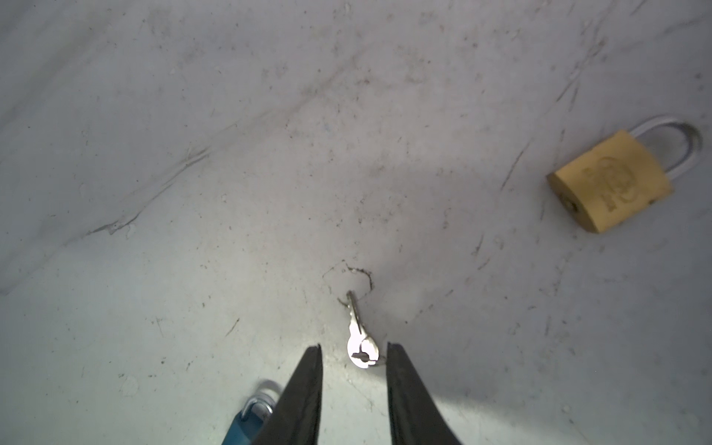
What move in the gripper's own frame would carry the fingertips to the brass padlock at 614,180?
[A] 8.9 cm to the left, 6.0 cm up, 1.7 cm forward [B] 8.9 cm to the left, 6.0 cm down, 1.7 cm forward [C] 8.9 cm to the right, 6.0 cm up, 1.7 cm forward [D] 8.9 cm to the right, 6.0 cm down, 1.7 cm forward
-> C
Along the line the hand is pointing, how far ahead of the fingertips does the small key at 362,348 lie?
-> 1.7 cm
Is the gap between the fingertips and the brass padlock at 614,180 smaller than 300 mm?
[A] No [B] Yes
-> B
